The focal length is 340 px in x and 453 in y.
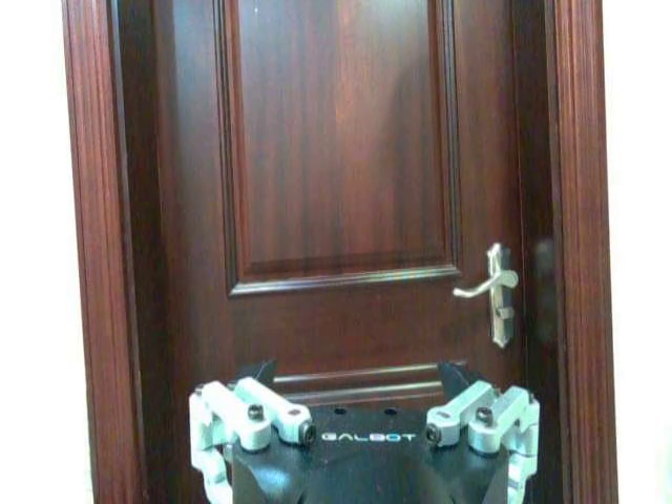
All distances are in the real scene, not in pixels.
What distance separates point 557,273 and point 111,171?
0.77m

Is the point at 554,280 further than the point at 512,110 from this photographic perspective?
No

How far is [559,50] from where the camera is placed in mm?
579

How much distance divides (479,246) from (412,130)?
0.22 m

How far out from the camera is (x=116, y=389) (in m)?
0.59

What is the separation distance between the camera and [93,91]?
587mm

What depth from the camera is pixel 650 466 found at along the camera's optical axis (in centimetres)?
60.7

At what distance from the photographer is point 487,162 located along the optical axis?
68.6 centimetres

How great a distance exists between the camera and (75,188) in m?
0.59

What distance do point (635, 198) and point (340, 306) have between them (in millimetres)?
546

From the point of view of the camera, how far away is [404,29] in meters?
0.69

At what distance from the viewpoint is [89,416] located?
1.933ft

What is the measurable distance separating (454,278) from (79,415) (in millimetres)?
714

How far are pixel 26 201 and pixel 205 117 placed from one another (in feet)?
1.08

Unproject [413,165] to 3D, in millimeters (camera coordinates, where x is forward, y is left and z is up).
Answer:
(691, -143, 134)

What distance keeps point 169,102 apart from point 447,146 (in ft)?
1.83

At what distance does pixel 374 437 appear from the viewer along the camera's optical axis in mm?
135

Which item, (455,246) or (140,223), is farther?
(455,246)

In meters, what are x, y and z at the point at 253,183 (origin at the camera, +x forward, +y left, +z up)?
(0.690, 0.177, 0.107)

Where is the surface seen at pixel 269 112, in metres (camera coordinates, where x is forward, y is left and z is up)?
(0.691, 0.145, 0.213)

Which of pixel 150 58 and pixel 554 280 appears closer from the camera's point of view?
pixel 554 280
